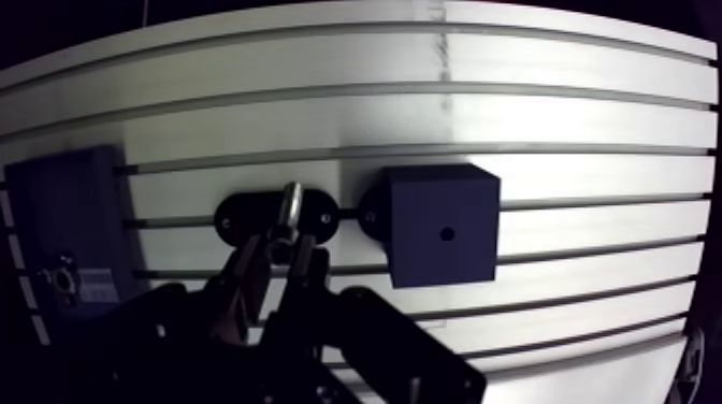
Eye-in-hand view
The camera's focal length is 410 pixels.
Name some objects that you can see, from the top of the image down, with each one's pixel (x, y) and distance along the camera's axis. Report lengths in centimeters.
dark blue box: [73, 204], 32.7 cm
dark blue box: [445, 218], 26.8 cm

